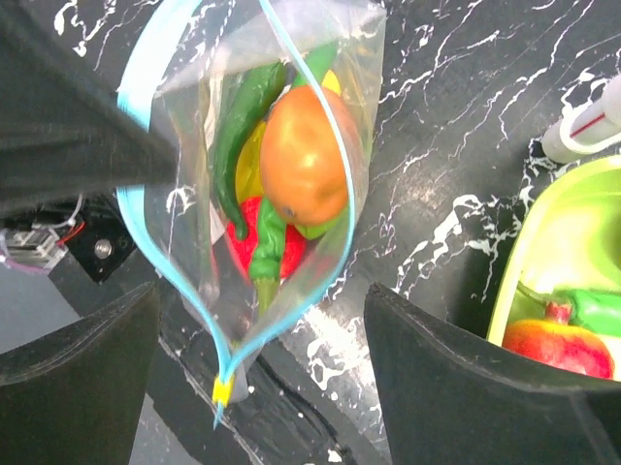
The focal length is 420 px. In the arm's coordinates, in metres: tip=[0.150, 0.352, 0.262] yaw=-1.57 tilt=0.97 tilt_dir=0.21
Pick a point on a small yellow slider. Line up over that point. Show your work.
Small yellow slider: pixel (221, 390)
Going straight down, the gripper lands at: (339, 273)
Offset right in the image ≈ -0.037 m
Offset up in the image ≈ -0.053 m
Image right, in the arm's axes = (cos(yaw), sin(yaw)) = (cos(-1.57), sin(-1.57)) = (0.001, -1.000)
Image up, in the arm's axes = (-sin(yaw), cos(yaw)) = (1.000, 0.001)
Move = offset right × image right + offset up × image up = -0.037 × (0.001, -1.000) + (-0.053) × (1.000, 0.001) = (-0.053, 0.037) m
Target = tip + move = (0.150, 0.352) + (-0.053, 0.037) = (0.097, 0.389) m
Length of the move = √((-0.053)² + 0.037²) = 0.065 m
Already lined up (within 0.02 m)? 0.065 ≥ 0.02, so no
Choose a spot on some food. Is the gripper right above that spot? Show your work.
Food: pixel (302, 159)
Going straight down, the gripper lands at: (339, 273)
Offset right in the image ≈ 0.001 m
Offset up in the image ≈ 0.064 m
Image right, in the arm's axes = (cos(yaw), sin(yaw)) = (cos(-1.57), sin(-1.57)) = (0.001, -1.000)
Image up, in the arm's axes = (-sin(yaw), cos(yaw)) = (1.000, 0.001)
Move = offset right × image right + offset up × image up = 0.001 × (0.001, -1.000) + 0.064 × (1.000, 0.001) = (0.064, -0.001) m
Target = tip + move = (0.150, 0.352) + (0.064, -0.001) = (0.214, 0.351) m
Length of the move = √(0.064² + (-0.001)²) = 0.064 m
Lined up (within 0.02 m)? 0.064 ≥ 0.02, so no
